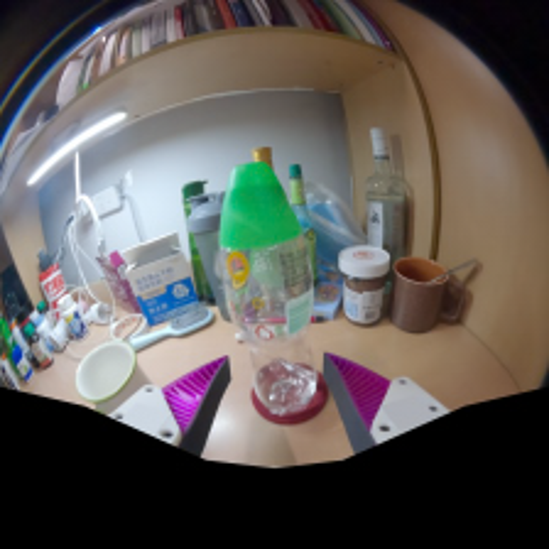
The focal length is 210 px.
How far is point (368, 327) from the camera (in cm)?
30.7
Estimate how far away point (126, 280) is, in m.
0.38
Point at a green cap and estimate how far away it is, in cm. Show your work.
Location: (256, 212)
Edges: (224, 205), (290, 205)
Size in pixels = 290 - 224 = 66 px
Real size ~ 4.1 cm
Distance = focal length * real size / size in pixels = 210 * 4.1 / 66 = 13.0 cm
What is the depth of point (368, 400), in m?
0.09
